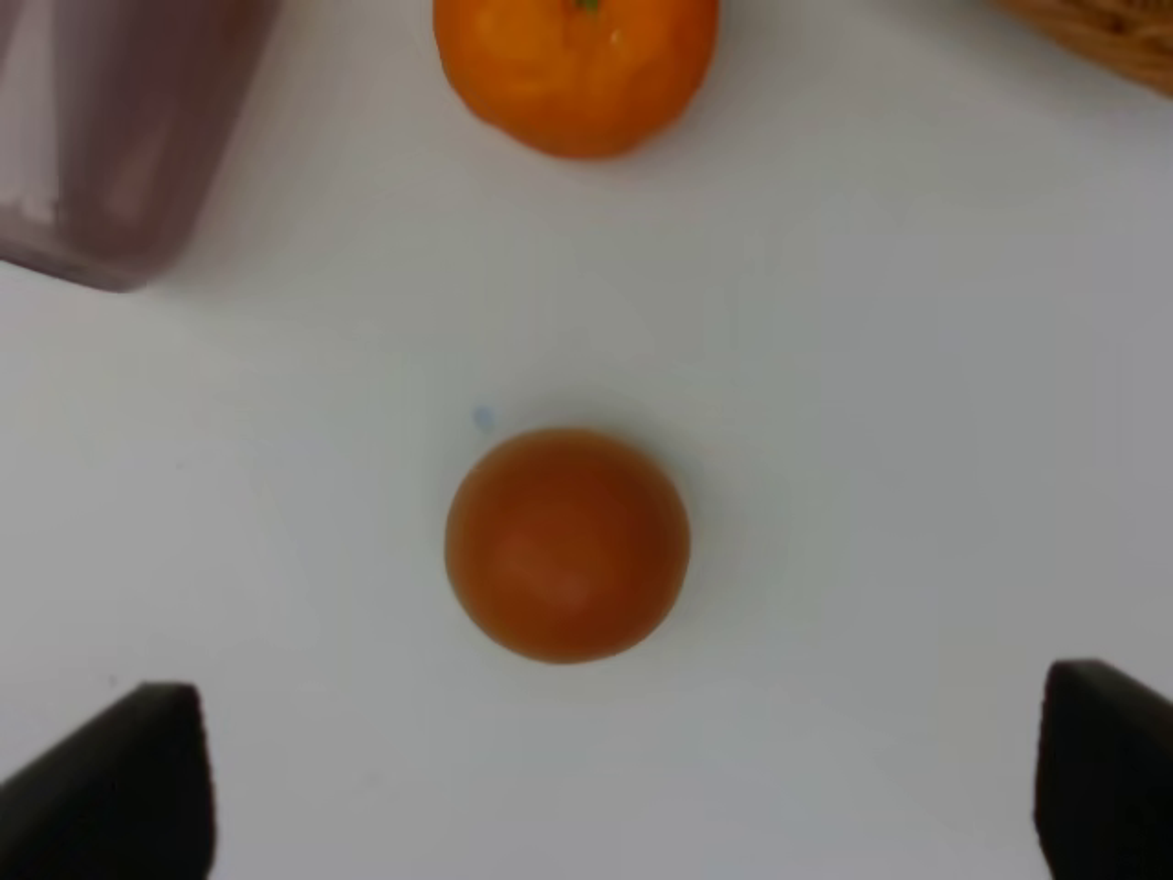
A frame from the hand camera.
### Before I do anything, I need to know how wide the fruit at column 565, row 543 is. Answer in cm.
6.5

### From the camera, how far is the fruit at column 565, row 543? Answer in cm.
27.8

